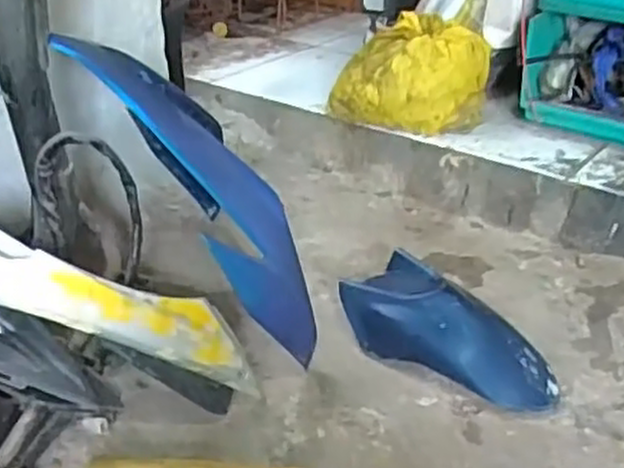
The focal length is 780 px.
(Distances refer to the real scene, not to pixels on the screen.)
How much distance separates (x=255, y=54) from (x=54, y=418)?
1.203 meters

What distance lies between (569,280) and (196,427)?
0.646 m

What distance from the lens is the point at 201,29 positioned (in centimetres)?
207.5

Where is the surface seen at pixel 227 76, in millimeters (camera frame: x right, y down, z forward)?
(-188, -350, 1743)

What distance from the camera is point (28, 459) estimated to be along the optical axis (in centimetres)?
88.6

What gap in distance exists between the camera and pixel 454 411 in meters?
0.984

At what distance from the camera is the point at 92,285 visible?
2.802 feet

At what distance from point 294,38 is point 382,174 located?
709 mm

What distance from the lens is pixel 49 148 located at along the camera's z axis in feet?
3.030

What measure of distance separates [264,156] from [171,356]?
79.8cm

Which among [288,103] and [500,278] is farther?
[288,103]

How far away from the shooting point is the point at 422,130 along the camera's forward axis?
1.446 m

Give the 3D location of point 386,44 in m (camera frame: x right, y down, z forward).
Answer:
(0.143, -0.365, 1.522)

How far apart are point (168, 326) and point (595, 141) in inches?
36.35

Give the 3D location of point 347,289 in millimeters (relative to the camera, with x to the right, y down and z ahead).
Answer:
(50, 79, 1113)

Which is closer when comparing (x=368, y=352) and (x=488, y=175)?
(x=368, y=352)

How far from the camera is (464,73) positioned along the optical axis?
141.8cm

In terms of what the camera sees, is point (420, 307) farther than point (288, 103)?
No

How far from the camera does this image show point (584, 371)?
1054mm

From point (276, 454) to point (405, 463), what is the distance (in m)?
0.151

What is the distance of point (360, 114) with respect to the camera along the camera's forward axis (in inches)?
57.92

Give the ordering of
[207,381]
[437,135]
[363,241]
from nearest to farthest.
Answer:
[207,381], [363,241], [437,135]

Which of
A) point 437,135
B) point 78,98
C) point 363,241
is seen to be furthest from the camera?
point 437,135
